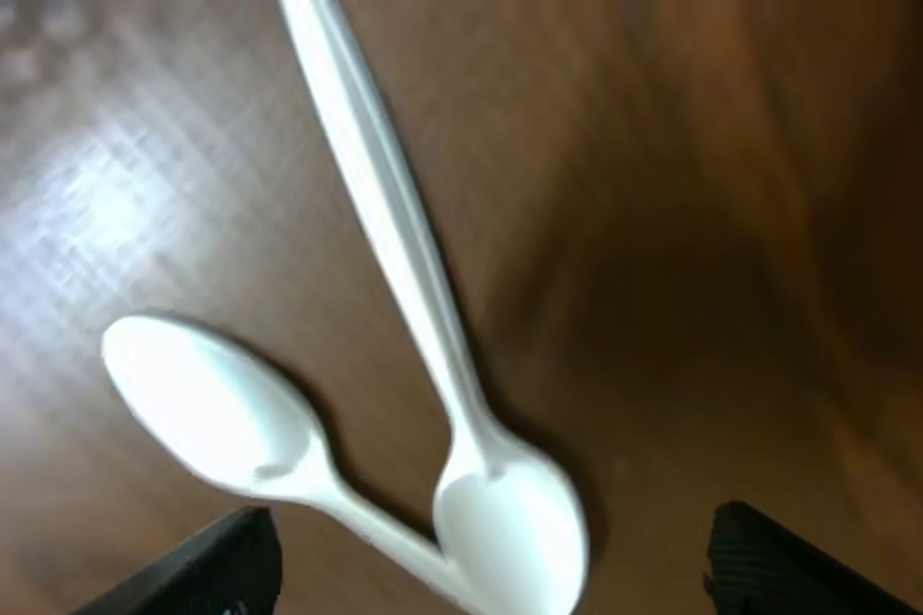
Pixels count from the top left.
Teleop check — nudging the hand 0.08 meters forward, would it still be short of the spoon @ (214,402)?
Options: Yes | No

No

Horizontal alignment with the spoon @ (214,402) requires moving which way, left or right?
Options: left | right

left

